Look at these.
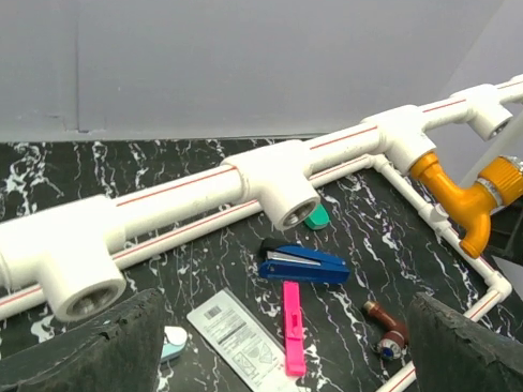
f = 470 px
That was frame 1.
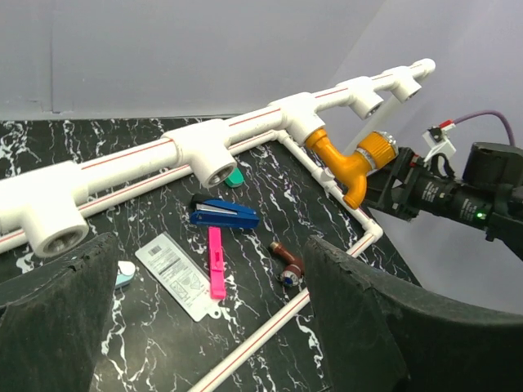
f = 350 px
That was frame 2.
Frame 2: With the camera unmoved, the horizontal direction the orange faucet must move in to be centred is left.
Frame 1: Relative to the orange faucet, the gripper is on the left.
